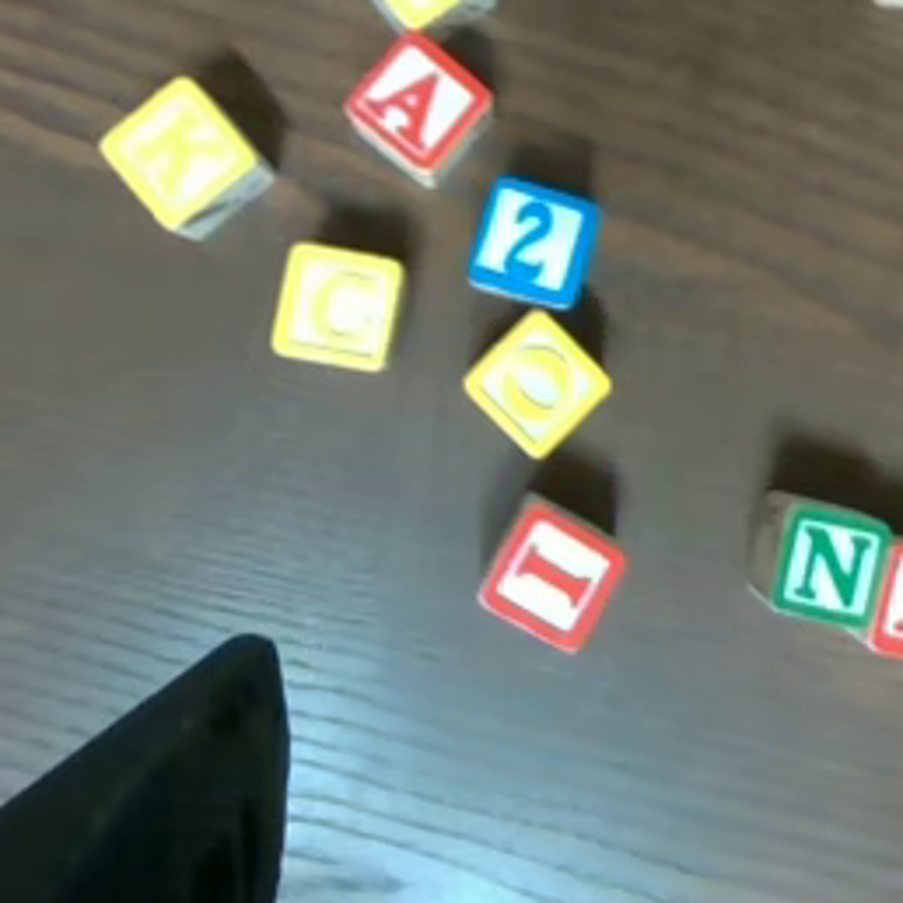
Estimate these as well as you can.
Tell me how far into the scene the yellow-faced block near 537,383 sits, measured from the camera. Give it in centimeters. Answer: 31 centimeters
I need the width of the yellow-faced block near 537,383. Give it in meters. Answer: 0.03 meters
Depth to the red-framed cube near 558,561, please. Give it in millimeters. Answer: 305 millimeters
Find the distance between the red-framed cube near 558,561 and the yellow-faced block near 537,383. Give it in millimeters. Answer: 48 millimeters
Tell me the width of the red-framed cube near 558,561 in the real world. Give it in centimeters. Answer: 3 centimeters
